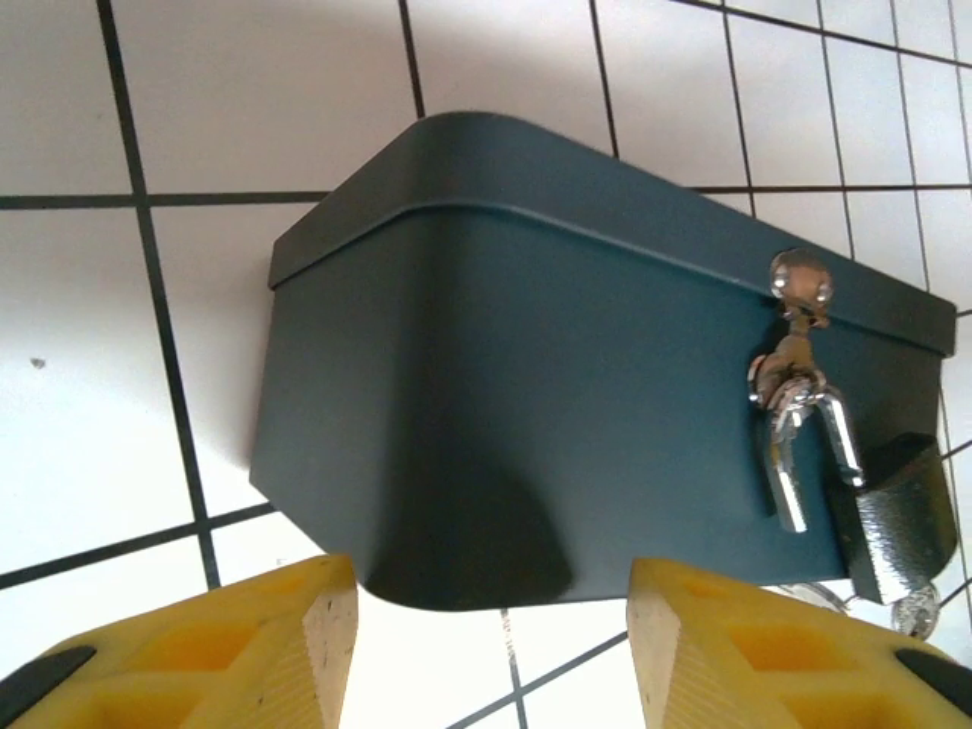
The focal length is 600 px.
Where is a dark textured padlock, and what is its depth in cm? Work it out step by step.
Pixel: (896, 523)
Endpoints: (877, 448), (913, 591)
Apparent span = sqrt((913 - 877)^2 + (591 - 448)^2) = 147 px
Real span ≈ 3.3 cm
Distance = focal length * real span / apparent span = 600 * 3.3 / 147 = 13.5 cm
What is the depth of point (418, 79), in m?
0.229
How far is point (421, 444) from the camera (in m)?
0.089
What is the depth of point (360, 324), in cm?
11.1
